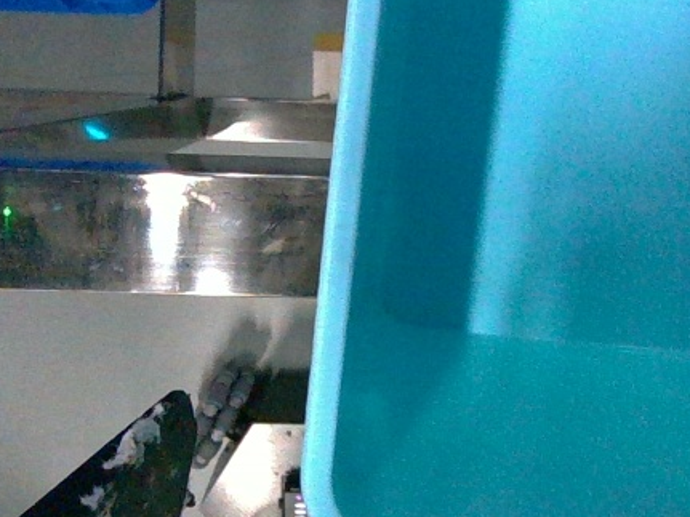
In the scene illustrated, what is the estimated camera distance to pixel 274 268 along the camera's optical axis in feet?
0.652

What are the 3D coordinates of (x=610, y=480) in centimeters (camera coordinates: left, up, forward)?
(-5.1, -4.3, 11.9)

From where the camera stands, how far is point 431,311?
193 millimetres

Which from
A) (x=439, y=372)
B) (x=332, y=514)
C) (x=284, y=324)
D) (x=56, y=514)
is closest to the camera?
(x=56, y=514)

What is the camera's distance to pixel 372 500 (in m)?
0.112

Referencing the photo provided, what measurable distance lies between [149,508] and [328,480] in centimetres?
3.1

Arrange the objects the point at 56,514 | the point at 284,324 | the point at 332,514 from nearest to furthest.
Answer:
the point at 56,514
the point at 332,514
the point at 284,324

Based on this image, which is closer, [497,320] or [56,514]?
[56,514]

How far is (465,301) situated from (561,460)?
0.071 meters

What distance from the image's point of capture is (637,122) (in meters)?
0.188

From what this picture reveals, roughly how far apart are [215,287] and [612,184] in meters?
0.126

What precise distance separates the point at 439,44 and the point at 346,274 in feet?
0.390

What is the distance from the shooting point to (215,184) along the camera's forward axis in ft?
0.635

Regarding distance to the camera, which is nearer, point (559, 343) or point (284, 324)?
point (559, 343)

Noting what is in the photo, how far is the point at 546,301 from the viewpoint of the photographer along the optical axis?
0.632 ft

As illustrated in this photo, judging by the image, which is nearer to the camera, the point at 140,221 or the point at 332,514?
the point at 332,514

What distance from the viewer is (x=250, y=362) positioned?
3.223ft

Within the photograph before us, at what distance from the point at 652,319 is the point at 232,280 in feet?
0.428

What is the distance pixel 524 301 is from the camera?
0.193 meters

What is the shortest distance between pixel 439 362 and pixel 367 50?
0.104 m

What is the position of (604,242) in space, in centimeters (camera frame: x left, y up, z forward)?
(-7.9, 0.5, 19.1)

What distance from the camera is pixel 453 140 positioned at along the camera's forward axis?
0.190 meters

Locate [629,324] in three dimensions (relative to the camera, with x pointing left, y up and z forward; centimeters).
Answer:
(-8.8, -2.0, 19.2)
